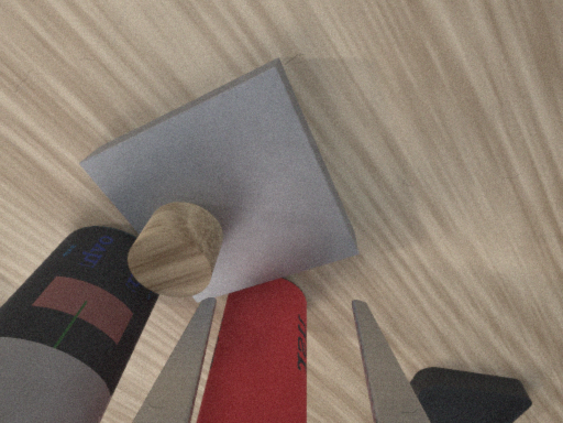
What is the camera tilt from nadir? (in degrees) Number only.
34
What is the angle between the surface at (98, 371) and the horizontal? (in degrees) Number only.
90
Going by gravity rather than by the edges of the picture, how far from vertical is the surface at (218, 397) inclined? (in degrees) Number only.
0
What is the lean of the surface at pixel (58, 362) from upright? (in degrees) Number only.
0
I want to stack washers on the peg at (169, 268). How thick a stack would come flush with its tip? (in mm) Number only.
27
